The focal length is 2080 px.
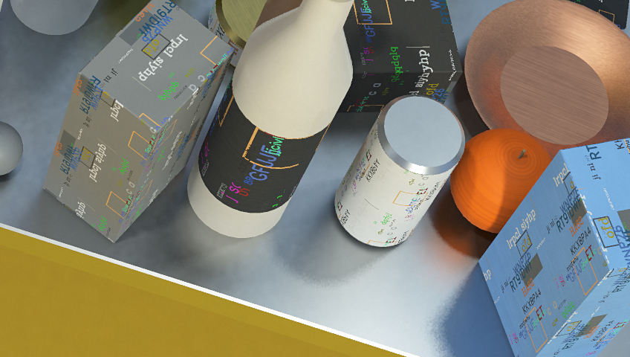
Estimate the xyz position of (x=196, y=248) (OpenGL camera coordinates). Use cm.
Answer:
(-8.7, -5.1, -153.0)

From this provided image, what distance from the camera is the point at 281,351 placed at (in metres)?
2.548

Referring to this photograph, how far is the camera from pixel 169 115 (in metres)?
1.384

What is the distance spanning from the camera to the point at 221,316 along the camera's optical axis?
2549mm

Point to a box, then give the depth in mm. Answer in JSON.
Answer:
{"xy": [136, 116], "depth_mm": 1378}

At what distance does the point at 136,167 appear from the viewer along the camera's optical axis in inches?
55.99

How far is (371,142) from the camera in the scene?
4.892 ft

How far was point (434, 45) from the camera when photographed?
63.03 inches

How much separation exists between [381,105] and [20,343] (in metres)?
0.965

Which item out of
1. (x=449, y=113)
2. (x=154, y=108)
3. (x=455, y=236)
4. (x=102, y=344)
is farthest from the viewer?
(x=102, y=344)

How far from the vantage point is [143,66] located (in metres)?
1.398

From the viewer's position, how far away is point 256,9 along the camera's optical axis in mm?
1604

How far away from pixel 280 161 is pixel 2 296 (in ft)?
3.640

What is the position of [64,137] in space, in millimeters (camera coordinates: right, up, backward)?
(-175, 29, -1451)

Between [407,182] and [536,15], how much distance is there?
28.0 cm

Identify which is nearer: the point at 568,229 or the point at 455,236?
the point at 568,229

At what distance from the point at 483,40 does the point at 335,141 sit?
158 mm

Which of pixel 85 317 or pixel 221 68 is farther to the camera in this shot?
pixel 85 317
